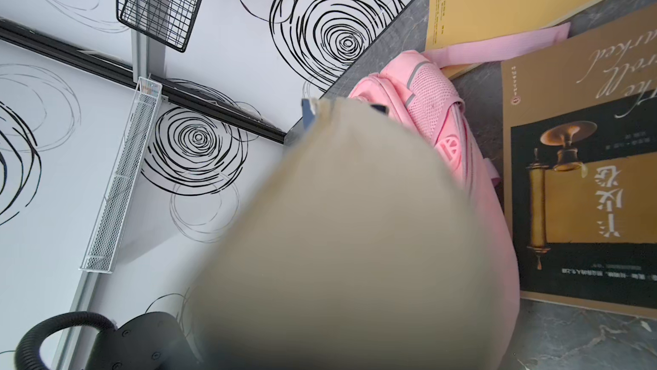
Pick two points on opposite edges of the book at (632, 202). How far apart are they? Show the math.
Physical size: about 20.7 cm
Endpoints: (632, 13), (632, 314)
Size in pixels = 314 - 13 = 301 px
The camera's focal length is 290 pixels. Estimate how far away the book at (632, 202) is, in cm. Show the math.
Depth = focal length * physical size / size in pixels = 290 * 20.7 / 301 = 19.9 cm
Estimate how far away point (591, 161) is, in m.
0.219
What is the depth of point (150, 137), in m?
0.790
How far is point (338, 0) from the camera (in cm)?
57.0
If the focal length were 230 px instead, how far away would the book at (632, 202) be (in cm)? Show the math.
Depth = focal length * physical size / size in pixels = 230 * 20.7 / 301 = 15.8 cm
